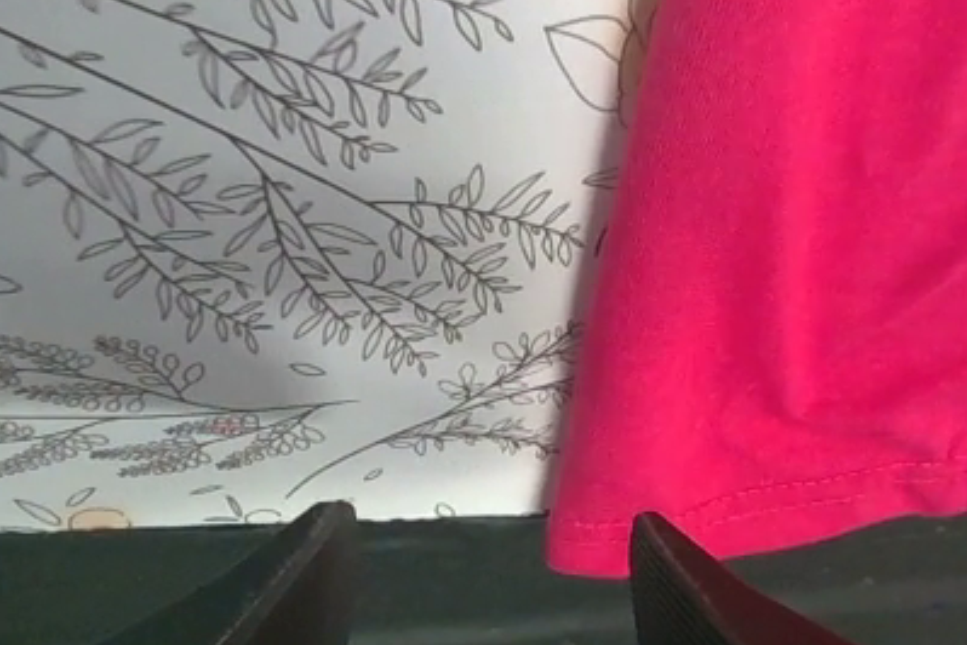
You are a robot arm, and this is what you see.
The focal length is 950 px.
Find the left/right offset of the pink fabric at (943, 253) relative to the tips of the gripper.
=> 0.076 meters right
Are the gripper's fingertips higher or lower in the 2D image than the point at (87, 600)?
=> higher
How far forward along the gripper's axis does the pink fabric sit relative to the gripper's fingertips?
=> about 0.039 meters
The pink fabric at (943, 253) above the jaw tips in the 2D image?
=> yes
